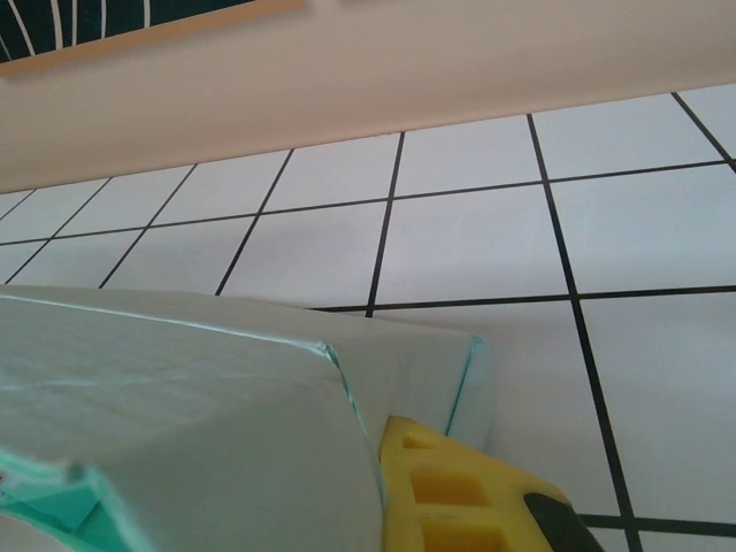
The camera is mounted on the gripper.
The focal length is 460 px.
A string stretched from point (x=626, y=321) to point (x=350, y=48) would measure 30.2 cm.
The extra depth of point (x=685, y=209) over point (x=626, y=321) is 4.0 cm.
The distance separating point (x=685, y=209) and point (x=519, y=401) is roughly 14.9 cm.
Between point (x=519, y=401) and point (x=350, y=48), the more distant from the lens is point (x=350, y=48).
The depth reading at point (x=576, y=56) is 34.9 cm.
